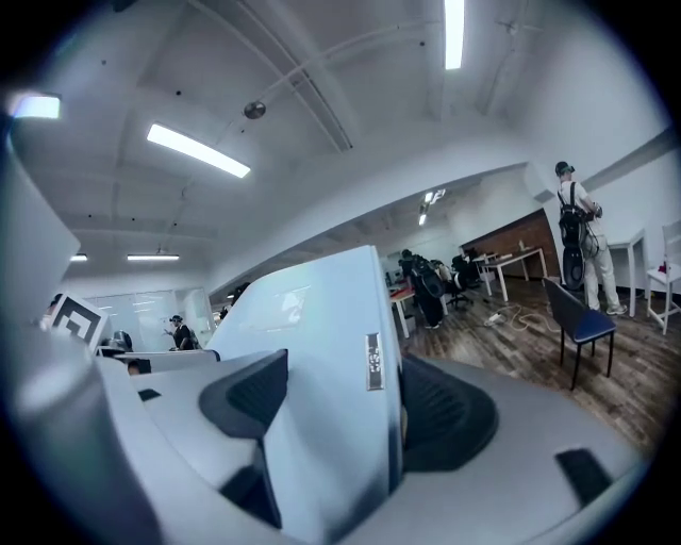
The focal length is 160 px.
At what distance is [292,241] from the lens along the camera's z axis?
2.899m

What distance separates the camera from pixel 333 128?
6.524 feet

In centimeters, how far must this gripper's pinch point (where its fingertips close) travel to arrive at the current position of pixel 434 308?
307.7

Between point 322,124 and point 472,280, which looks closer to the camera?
point 322,124

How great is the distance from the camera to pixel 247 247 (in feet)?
11.140

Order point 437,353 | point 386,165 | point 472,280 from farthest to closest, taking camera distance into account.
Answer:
point 472,280
point 386,165
point 437,353

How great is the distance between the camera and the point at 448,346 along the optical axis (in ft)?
6.243

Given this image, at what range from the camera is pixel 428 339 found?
7.744ft

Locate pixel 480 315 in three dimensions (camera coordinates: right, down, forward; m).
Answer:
(2.511, 0.785, 2.359)

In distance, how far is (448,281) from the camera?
331.3 cm

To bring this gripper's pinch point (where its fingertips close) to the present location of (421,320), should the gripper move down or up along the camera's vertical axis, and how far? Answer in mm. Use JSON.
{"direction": "down", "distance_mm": 1021}

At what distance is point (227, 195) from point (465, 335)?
5.145 metres

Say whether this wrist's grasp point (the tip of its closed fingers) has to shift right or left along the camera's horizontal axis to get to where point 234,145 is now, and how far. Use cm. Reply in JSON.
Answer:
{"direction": "left", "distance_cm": 170.5}

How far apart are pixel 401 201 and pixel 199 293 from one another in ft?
20.233

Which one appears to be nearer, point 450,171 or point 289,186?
point 450,171

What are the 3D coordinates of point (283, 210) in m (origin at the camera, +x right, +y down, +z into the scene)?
(-1.200, -1.259, 2.989)

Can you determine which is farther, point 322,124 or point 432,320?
point 432,320

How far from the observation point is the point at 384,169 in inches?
89.55

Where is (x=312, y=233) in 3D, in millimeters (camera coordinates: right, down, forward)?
(-545, -689, 2740)

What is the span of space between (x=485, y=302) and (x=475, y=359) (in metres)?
2.157

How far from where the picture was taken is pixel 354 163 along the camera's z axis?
2444 millimetres

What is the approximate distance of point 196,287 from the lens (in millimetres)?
3980

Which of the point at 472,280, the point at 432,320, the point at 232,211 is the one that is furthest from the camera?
the point at 472,280

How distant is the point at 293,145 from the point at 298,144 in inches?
3.68

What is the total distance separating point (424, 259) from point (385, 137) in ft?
7.510

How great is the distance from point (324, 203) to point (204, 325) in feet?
17.558

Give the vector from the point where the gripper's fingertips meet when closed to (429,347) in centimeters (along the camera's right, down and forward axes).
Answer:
(127.8, 105.3, 197.4)
